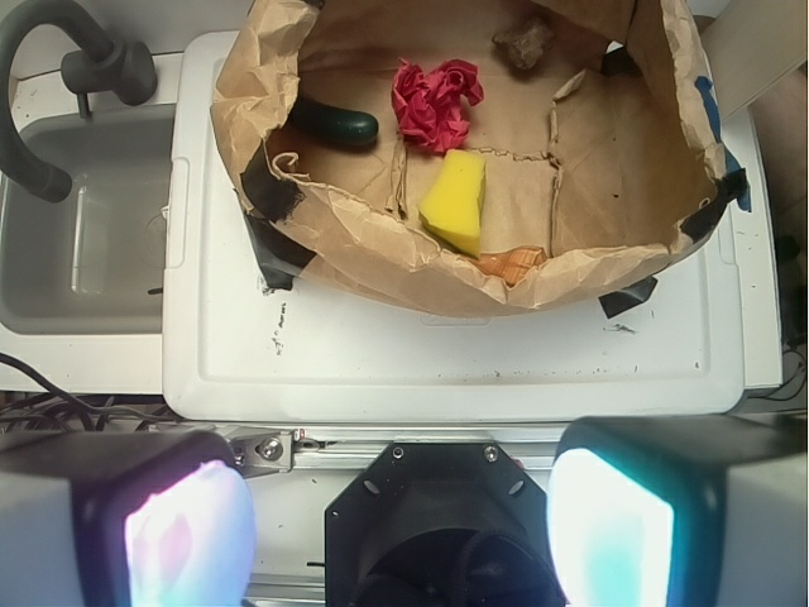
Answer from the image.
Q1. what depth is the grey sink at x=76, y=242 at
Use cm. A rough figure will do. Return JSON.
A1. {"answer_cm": 31}

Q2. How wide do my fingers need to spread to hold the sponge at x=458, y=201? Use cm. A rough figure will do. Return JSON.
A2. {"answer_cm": 4}

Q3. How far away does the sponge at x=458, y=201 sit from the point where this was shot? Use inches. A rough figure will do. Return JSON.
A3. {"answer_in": 10}

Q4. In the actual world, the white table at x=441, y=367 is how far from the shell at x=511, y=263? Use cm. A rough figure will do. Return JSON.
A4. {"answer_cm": 8}

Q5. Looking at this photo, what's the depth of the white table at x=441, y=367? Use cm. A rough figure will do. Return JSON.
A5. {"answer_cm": 29}

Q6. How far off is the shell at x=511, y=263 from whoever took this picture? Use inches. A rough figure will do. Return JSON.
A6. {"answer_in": 11}

